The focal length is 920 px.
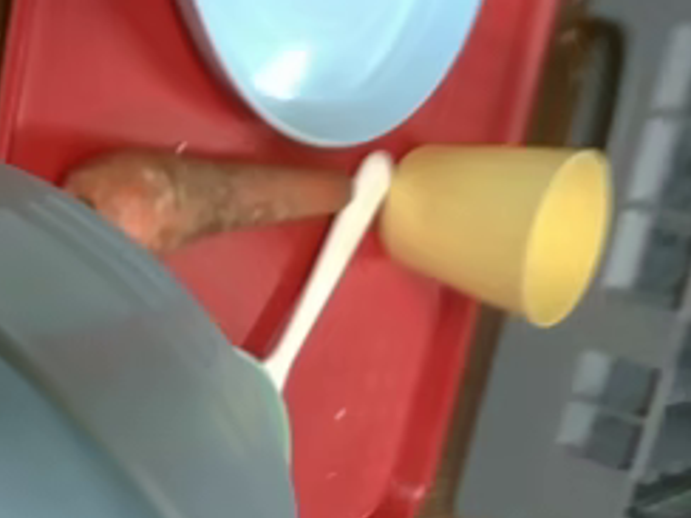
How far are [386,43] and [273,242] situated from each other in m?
0.099

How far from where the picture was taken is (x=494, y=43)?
476mm

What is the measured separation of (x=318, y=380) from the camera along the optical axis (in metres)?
0.427

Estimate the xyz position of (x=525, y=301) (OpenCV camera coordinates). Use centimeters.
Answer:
(7.4, 1.8, 38.3)

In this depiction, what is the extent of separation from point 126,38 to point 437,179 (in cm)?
16.0

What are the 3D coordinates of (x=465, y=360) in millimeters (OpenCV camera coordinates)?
(70, 61, 542)

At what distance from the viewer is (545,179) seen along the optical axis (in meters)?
0.383

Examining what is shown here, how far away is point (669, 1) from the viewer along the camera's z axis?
528mm

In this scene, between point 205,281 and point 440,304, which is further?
point 440,304

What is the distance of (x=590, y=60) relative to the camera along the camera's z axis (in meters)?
0.566

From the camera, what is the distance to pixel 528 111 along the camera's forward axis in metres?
0.494

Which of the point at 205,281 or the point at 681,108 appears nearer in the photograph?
the point at 205,281

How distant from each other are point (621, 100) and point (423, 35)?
177 millimetres

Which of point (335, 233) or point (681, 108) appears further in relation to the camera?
point (681, 108)

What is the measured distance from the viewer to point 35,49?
0.906ft

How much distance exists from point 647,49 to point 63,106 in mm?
361

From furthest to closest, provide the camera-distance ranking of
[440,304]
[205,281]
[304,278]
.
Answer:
[440,304] → [304,278] → [205,281]

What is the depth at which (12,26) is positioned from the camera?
266 mm

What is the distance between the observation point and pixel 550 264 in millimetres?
425

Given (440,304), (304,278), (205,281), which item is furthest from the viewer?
(440,304)

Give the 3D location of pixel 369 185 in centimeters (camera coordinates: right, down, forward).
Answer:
(1.0, -3.2, 41.0)

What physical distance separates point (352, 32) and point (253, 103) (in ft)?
0.244
